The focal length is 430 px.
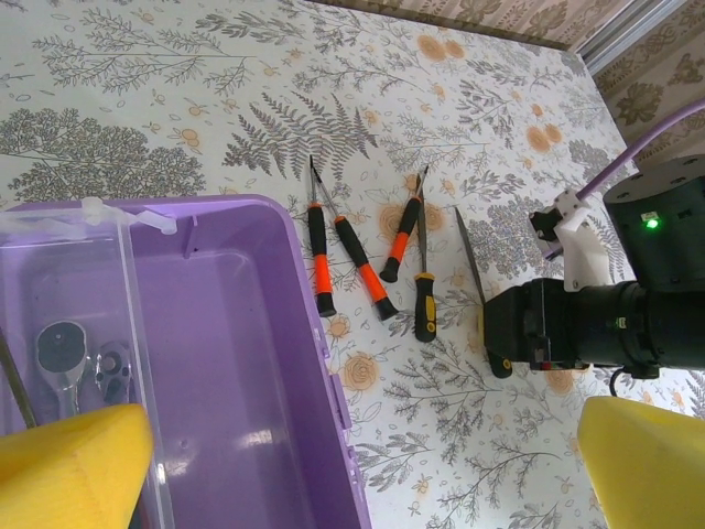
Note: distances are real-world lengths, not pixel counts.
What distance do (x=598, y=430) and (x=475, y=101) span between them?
51.0 cm

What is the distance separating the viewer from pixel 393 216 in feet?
1.329

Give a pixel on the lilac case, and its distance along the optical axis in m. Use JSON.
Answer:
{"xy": [243, 363], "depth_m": 0.296}

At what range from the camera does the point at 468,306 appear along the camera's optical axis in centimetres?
40.6

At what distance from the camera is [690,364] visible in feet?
0.827

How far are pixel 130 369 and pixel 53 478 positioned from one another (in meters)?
0.195

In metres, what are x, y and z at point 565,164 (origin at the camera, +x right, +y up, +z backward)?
(0.279, 0.134, -0.568)

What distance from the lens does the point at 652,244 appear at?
23.2 cm

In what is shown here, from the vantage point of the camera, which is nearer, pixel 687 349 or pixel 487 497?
pixel 687 349

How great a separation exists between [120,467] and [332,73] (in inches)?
16.71

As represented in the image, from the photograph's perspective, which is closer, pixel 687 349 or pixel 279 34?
pixel 687 349

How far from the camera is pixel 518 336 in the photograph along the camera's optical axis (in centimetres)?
32.9

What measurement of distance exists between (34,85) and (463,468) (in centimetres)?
43.1

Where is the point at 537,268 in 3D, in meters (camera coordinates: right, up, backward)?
(0.198, -0.004, -0.470)

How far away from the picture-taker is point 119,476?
8.4cm

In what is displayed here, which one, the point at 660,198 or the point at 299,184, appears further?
the point at 299,184

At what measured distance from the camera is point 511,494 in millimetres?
355

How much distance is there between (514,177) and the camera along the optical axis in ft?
1.670
